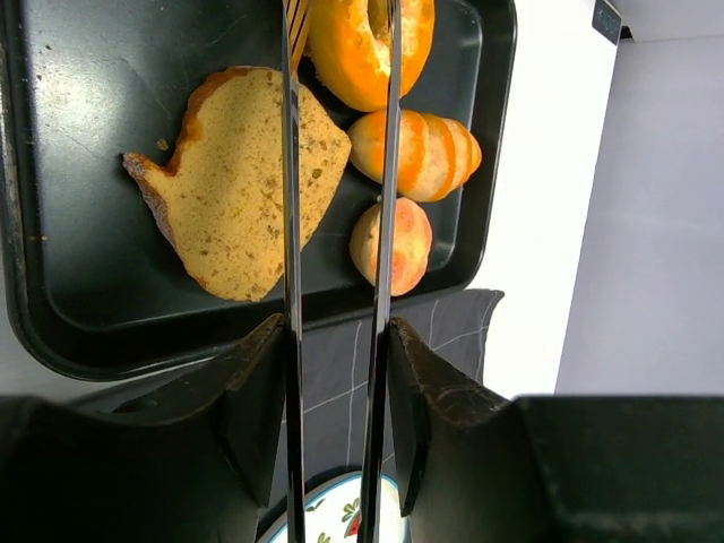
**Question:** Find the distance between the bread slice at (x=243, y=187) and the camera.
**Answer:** 8.3in

